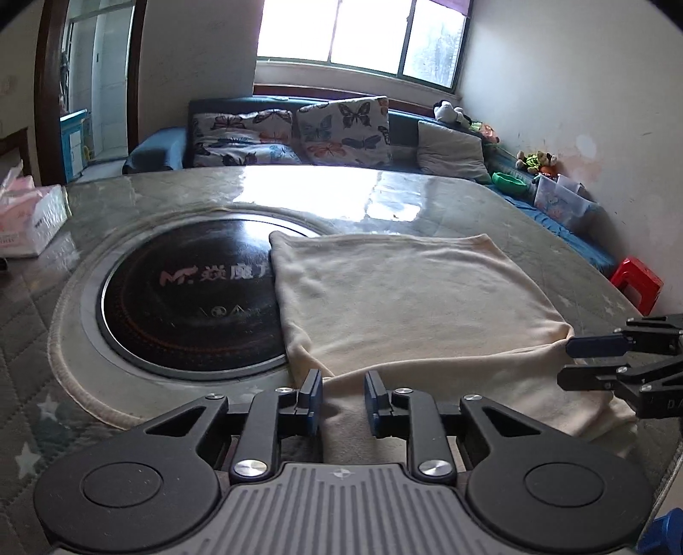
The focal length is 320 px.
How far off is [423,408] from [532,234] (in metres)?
0.535

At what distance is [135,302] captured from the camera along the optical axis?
0.226m

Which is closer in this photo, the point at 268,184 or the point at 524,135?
the point at 268,184

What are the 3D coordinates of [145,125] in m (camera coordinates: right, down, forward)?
(-1.273, -1.125, 1.511)

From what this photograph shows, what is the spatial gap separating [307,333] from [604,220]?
2.286 metres

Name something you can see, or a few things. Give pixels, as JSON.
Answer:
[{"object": "round black glass cooktop", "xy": [188, 299]}]

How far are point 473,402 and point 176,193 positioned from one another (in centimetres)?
46.5

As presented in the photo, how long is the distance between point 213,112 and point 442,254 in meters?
1.854

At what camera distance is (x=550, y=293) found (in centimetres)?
34.1

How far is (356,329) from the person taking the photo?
0.236m

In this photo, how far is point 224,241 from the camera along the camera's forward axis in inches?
12.54

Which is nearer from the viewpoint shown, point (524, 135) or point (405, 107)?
point (524, 135)

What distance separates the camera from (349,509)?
0.161 feet

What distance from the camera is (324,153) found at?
1.775 m

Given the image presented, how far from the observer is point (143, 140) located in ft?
5.119

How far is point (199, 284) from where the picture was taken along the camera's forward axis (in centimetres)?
25.8

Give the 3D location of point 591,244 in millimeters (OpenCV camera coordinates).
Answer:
(1551, -349, 1524)
